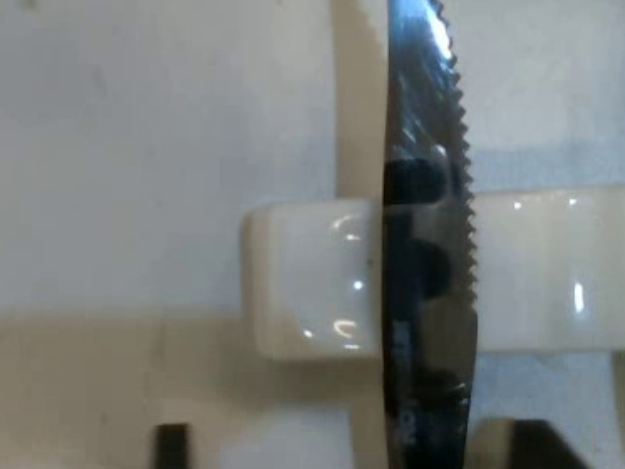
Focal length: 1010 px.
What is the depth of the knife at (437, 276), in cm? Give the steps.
Actual span ≈ 1.6 cm
Edge pixels: (382, 276), (473, 276)
Apparent span = 473 - 382 = 91 px
Depth = focal length * actual span / apparent span = 1010 * 1.6 / 91 = 17.8 cm
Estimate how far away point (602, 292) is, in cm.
19.0
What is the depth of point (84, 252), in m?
0.213
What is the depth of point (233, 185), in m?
0.211
